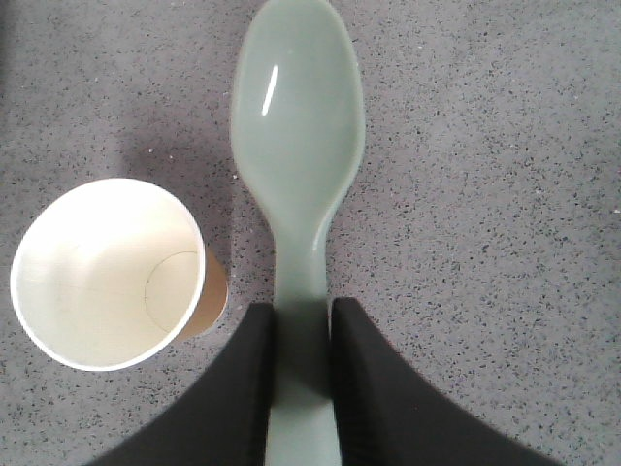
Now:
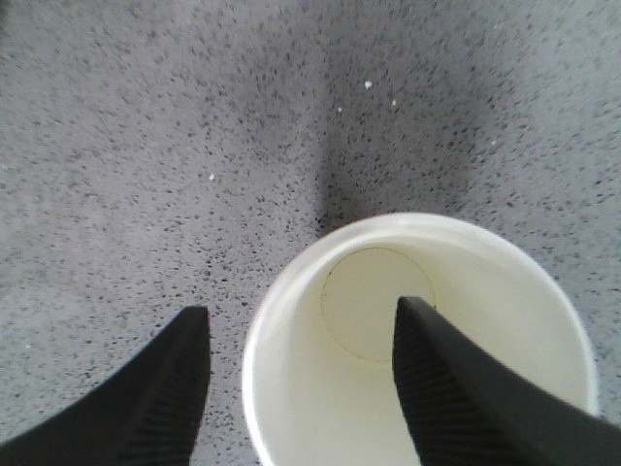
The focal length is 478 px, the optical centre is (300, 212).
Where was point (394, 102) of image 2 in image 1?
[171, 156]
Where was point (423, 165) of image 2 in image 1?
[198, 192]
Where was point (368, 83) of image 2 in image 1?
[150, 151]
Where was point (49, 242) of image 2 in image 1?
out of view
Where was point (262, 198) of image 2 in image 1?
hidden
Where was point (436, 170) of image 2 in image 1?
[206, 192]
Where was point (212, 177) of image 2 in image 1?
hidden
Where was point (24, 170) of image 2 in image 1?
out of view
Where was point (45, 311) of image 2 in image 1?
out of view
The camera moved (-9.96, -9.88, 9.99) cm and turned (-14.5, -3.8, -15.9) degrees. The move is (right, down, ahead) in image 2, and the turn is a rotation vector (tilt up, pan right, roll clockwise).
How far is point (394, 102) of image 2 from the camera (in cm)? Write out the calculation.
In image 1: (171, 156)
Lens distortion: small
With the camera's turn undone = (171, 156) rotated by (14.5, 3.8, 15.9) degrees = (235, -2)
Shift in x = 235 − 394 = -159 px
Pixels from centre = 235 − 300 = -65 px
Depth = (focal length × move right − pixels from centre × move ahead) / shift = (478 × (-9.96) − (-65) × 9.99) / (-159) = (-4760.88 − (-649.35)) / (-159) = -4111.53 / (-159) = 25.9 cm
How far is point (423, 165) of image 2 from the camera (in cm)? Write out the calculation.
In image 1: (198, 192)
Lens distortion: small
With the camera's turn undone = (198, 192) rotated by (14.5, 3.8, 15.9) degrees = (253, 45)
Shift in x = 253 − 423 = -170 px
Pixels from centre = 253 − 300 = -47 px
Depth = (focal length × move right − pixels from centre × move ahead) / shift = (478 × (-9.96) − (-47) × 9.99) / (-170) = (-4760.88 − (-469.53)) / (-170) = -4291.35 / (-170) = 25.2 cm
